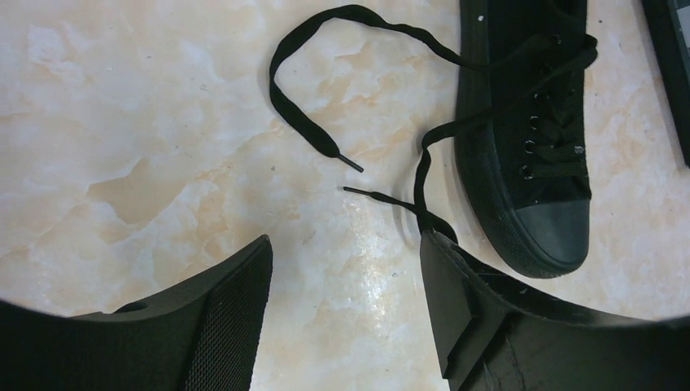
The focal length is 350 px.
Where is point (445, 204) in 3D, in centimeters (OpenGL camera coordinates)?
(6.5, -0.6, -24.3)

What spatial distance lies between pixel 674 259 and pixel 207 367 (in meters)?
0.433

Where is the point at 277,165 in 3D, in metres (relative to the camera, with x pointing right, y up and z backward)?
(-0.042, 0.017, -0.202)

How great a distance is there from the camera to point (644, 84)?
1.083 feet

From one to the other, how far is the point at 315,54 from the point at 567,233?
7.62 inches

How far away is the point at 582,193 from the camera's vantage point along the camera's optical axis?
22.8cm

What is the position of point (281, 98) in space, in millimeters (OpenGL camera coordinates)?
(-40, 55, -200)

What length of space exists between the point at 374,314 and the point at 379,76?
0.152 metres

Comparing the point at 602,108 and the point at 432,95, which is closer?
the point at 432,95

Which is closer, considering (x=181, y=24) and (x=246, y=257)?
(x=246, y=257)

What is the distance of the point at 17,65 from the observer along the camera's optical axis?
0.160m

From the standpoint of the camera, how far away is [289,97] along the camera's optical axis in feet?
0.675

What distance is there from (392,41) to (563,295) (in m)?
0.238

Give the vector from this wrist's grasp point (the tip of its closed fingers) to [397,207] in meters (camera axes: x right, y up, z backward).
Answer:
(0.030, 0.012, -0.080)

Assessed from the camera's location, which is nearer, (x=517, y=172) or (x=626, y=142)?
(x=517, y=172)

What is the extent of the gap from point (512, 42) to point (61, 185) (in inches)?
10.21

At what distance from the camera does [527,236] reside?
0.712 ft

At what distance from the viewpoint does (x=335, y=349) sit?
21.1cm

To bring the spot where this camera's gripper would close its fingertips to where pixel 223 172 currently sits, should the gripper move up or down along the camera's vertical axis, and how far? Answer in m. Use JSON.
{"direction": "up", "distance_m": 0.032}

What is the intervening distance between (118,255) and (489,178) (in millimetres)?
213

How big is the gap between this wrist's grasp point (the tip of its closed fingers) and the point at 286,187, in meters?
0.070

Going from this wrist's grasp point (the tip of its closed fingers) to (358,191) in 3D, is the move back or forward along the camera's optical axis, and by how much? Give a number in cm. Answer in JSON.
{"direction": "forward", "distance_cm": 6.9}

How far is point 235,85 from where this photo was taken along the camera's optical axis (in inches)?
7.67

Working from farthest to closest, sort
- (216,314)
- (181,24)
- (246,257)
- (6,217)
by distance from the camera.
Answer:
(181,24)
(6,217)
(246,257)
(216,314)

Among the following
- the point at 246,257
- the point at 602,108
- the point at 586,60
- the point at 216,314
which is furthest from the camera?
the point at 602,108

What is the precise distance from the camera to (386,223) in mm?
226

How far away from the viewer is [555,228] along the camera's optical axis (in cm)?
22.0
